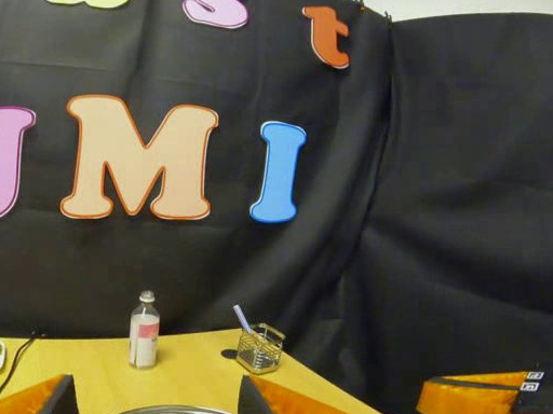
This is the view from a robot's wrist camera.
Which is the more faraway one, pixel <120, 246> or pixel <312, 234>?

The farther one is pixel <312, 234>.

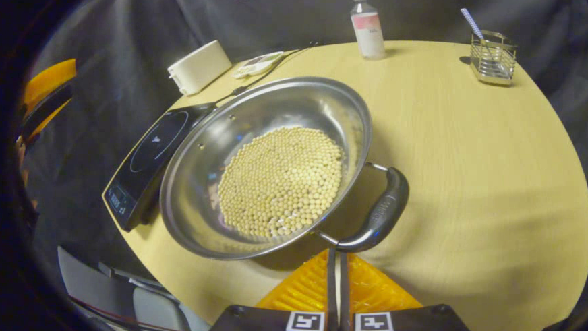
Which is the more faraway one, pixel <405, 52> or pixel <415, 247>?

The farther one is pixel <405, 52>.

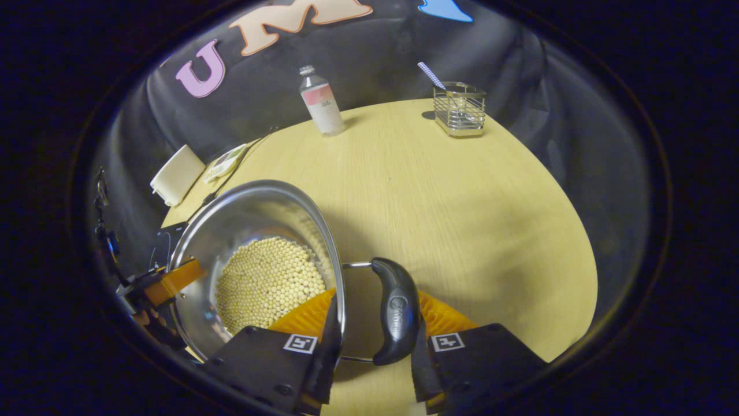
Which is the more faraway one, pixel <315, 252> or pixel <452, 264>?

The farther one is pixel <315, 252>.

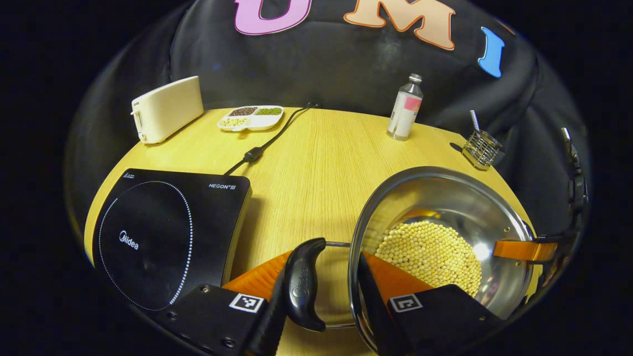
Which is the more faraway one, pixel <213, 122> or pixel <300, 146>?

The farther one is pixel <213, 122>.

